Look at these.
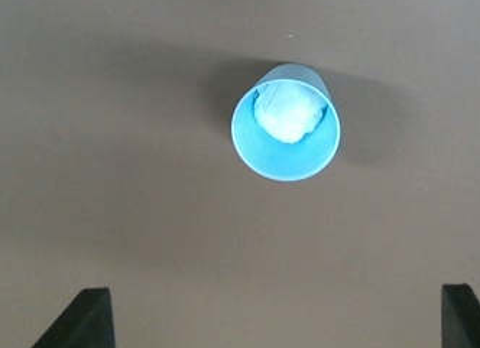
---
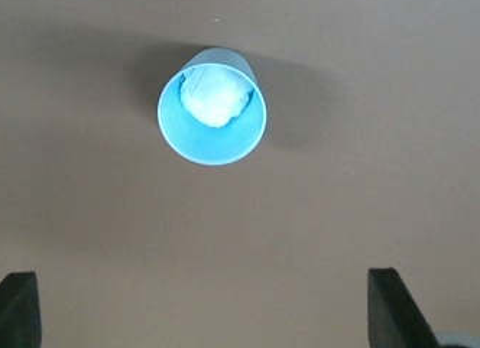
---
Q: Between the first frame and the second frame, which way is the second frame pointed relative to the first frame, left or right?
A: Right
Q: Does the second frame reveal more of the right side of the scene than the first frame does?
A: Yes
